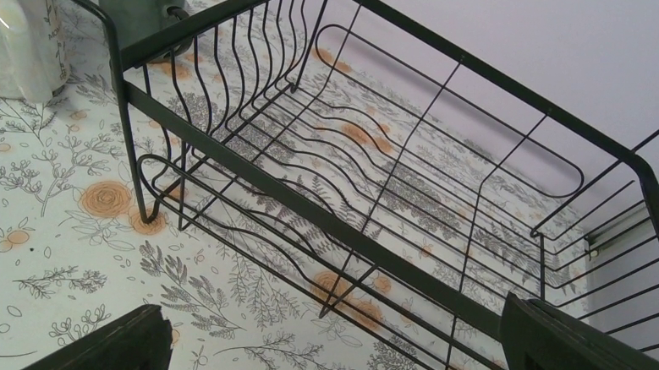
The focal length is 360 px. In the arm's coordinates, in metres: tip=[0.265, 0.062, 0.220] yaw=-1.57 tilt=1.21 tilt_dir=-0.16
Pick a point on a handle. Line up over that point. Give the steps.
Handle: at (3, 5)
Going straight down, the gripper lands: below the picture
Error right in the picture ≈ -0.229 m
Error up in the picture ≈ 0.238 m
Picture right, in the arm's axes = (cos(yaw), sin(yaw)) = (cos(-1.57), sin(-1.57)) = (0.001, -1.000)
Picture up, in the arm's axes = (-sin(yaw), cos(yaw)) = (1.000, 0.001)
Move = error right × picture right + error up × picture up = -0.229 × (0.001, -1.000) + 0.238 × (1.000, 0.001) = (0.238, 0.229) m
New position = tip + move = (0.265, 0.062) + (0.238, 0.229) = (0.503, 0.291) m
Distance to move = √(0.238² + 0.229²) = 0.330 m
Lined up already (within 0.02 m)? 0.330 ≥ 0.02, so no
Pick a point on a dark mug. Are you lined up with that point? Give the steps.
Dark mug: at (143, 9)
Going straight down, the gripper lands: below the picture
Error right in the picture ≈ -0.175 m
Error up in the picture ≈ 0.356 m
Picture right, in the arm's axes = (cos(yaw), sin(yaw)) = (cos(-1.57), sin(-1.57)) = (0.001, -1.000)
Picture up, in the arm's axes = (-sin(yaw), cos(yaw)) = (1.000, 0.001)
Move = error right × picture right + error up × picture up = -0.175 × (0.001, -1.000) + 0.356 × (1.000, 0.001) = (0.356, 0.175) m
New position = tip + move = (0.265, 0.062) + (0.356, 0.175) = (0.621, 0.237) m
Distance to move = √(0.356² + 0.175²) = 0.397 m
Lined up (within 0.02 m)? 0.397 ≥ 0.02, so no
